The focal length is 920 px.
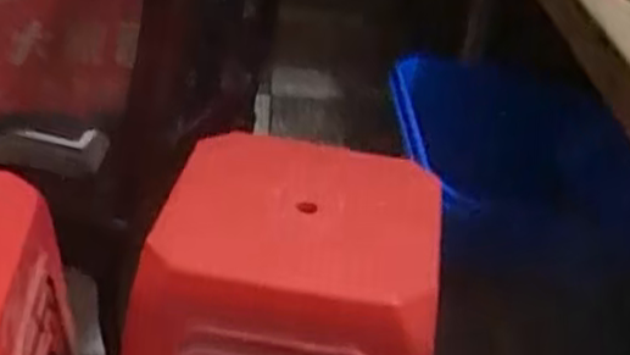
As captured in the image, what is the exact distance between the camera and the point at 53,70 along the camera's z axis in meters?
1.056

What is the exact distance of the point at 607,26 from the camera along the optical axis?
1111mm

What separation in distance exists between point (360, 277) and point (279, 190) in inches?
4.65

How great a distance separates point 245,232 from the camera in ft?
3.071

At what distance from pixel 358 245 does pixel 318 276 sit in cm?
5.5

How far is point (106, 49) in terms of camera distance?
40.50 inches

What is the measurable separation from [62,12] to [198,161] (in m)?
0.203

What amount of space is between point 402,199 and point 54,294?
368 mm

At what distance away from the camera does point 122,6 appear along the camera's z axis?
939 mm

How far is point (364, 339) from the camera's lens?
81.9 cm

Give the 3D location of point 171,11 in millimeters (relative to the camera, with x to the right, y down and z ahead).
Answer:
(-141, -162, 930)

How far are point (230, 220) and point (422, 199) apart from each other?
0.194 meters

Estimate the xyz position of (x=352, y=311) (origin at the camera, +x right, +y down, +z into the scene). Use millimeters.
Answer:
(33, 118, 806)

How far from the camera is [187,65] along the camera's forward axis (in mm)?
1054

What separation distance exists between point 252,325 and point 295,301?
0.051 metres

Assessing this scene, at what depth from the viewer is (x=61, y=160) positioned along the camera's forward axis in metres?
1.150

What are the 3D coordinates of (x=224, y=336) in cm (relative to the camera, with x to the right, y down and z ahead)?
(-8.2, 14.4, 83.4)

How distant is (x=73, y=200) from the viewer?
1.180 m
